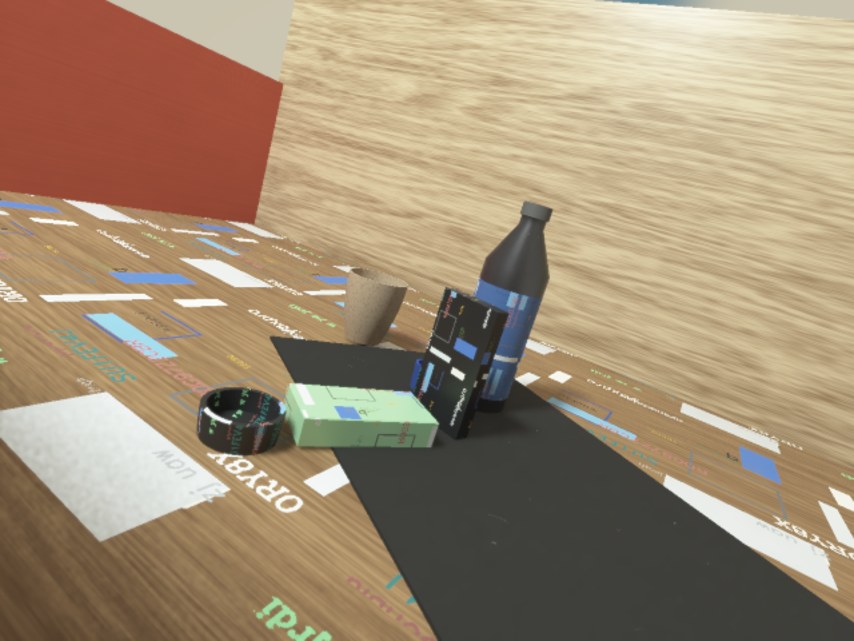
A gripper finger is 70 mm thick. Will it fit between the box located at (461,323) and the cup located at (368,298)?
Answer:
yes
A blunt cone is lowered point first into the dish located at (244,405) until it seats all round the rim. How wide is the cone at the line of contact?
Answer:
49 mm
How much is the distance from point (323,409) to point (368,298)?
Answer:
236 mm
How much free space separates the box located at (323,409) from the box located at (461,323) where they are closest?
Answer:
19 mm
